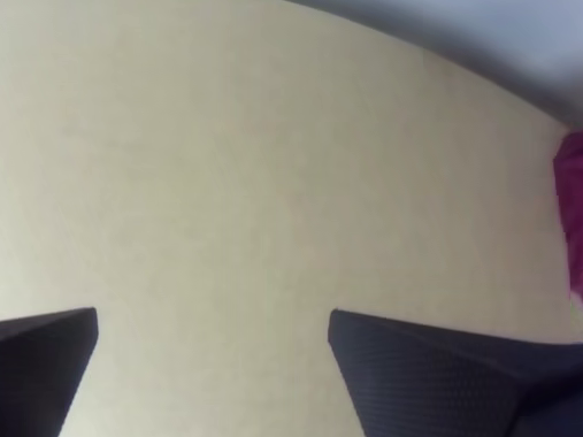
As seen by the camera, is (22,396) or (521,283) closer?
(22,396)

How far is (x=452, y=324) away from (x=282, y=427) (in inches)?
7.00

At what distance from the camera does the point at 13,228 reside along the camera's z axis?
0.654 ft

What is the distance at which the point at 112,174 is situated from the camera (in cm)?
22.9

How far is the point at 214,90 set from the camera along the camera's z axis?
0.263 m

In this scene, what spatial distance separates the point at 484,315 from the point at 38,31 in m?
0.455

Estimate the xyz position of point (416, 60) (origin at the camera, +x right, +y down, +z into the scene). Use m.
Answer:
(0.127, -0.150, 0.352)

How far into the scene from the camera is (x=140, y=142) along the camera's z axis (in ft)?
0.783

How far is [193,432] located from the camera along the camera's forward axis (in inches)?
9.17

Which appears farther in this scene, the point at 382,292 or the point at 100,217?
the point at 382,292

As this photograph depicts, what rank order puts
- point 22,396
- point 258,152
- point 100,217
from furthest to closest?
point 258,152, point 100,217, point 22,396

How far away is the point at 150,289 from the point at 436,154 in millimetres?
267

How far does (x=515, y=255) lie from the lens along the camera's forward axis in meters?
0.385

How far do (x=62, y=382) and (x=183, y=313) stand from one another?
6.49 inches

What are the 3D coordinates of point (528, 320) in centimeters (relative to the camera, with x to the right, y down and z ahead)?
(28.1, 11.3, 39.2)

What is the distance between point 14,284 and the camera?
0.196m

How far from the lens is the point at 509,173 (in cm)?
39.5

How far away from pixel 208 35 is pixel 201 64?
0.089 feet

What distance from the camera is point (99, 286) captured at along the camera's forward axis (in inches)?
8.62

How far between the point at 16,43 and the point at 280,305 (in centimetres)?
26.3

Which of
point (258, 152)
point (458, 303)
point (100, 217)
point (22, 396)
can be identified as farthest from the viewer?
point (458, 303)

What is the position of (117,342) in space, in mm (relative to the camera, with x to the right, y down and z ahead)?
(-105, 78, 220)

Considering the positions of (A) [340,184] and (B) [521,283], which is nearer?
(A) [340,184]
